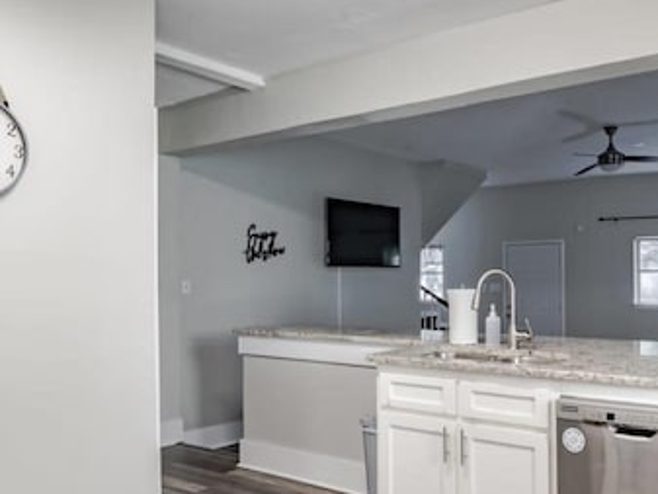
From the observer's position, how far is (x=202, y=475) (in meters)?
4.18

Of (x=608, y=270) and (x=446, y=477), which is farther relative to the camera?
(x=608, y=270)

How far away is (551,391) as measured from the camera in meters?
2.28

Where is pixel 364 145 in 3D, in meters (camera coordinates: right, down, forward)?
(0.35, -0.96, 6.23)

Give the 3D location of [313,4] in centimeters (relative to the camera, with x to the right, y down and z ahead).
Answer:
(-6, -110, 306)

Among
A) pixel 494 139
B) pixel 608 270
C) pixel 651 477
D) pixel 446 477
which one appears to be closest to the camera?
pixel 651 477

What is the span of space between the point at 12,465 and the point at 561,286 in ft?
24.1

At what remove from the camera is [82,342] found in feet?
9.03

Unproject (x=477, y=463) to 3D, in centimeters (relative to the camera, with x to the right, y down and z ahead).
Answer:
(58, 85, 247)

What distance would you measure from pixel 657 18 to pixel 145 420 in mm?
2742

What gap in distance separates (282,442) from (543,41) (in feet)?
9.04

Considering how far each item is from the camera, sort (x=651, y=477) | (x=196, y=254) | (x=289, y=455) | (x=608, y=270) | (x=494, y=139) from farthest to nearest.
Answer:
(x=608, y=270)
(x=494, y=139)
(x=196, y=254)
(x=289, y=455)
(x=651, y=477)

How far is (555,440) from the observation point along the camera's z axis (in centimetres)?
223

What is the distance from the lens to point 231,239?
204 inches

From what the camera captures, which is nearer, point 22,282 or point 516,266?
point 22,282

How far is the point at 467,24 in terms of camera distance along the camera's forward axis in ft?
10.4

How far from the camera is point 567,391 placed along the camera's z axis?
7.34 ft

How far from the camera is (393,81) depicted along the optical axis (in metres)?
3.49

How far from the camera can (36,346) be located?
8.63ft

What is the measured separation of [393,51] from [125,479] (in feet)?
7.92

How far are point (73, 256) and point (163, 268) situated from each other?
2.09m

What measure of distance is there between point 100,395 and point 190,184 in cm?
243

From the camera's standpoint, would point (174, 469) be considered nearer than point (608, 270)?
Yes
